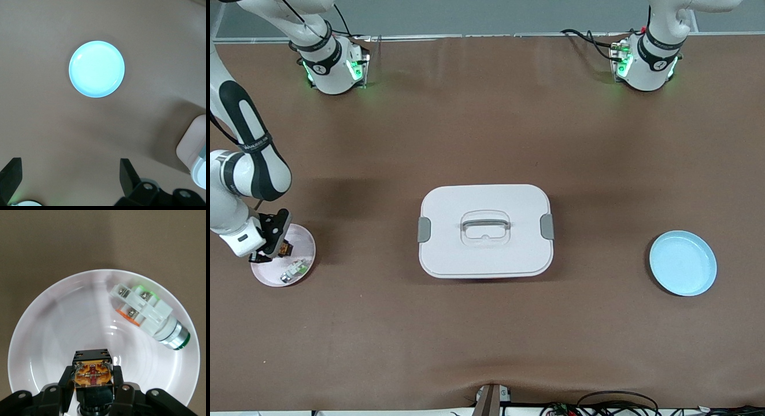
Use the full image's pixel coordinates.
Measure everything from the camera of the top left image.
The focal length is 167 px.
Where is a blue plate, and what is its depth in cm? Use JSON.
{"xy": [97, 68], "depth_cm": 56.4}
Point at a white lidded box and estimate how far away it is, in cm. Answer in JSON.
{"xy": [200, 155], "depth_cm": 48.8}
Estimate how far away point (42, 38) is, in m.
0.55
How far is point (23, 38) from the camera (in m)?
0.55
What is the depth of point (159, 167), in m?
0.66
